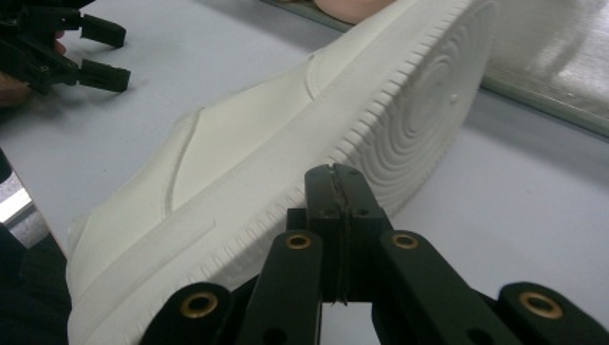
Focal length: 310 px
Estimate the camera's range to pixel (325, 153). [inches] It's about 5.1 in away.
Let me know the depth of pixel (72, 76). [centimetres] It's 27.0 cm away.
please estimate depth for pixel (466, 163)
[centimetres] 21.6 cm.
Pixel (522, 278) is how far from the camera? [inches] 6.9 in, roughly.
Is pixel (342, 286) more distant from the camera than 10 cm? No.
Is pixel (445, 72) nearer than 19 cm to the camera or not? Yes.
